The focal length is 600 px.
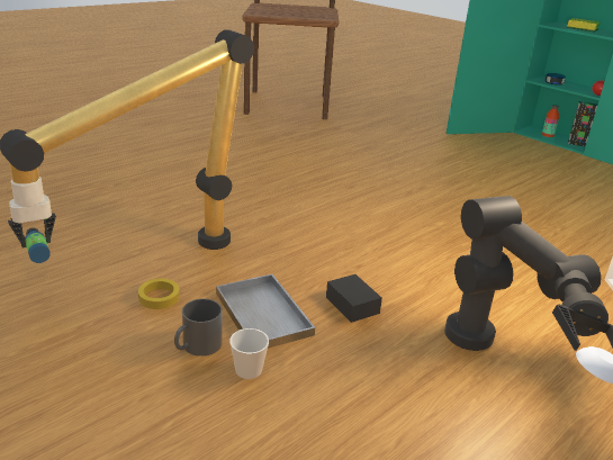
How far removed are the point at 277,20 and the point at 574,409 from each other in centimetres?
202.7

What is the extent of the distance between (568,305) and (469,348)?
11.63 inches

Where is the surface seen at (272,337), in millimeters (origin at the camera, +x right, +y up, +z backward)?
(-79, -248, -1393)

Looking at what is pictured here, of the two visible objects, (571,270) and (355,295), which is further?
(355,295)

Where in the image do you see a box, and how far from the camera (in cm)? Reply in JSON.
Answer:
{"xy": [353, 297], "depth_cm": 151.0}

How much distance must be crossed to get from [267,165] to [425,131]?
0.89m

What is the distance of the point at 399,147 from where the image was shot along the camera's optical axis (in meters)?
2.61

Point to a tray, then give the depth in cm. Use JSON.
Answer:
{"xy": [266, 309], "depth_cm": 152.1}

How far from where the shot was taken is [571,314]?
1.19 m

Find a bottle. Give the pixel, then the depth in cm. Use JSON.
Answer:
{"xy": [36, 245], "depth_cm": 139.3}

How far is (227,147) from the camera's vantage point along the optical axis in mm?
1659

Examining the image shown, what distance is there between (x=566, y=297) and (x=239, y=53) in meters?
0.97

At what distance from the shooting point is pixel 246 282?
1597mm

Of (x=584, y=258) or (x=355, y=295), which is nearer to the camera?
(x=584, y=258)

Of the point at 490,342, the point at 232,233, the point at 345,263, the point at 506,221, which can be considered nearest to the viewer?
the point at 506,221

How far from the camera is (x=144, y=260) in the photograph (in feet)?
5.55

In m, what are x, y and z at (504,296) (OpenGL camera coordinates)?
(0.536, -0.179, -1.651)

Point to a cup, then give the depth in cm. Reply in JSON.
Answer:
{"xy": [249, 343], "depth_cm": 133.7}

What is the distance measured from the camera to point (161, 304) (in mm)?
1493

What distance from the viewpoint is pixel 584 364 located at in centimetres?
105.8

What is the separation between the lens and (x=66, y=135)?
4.438 ft
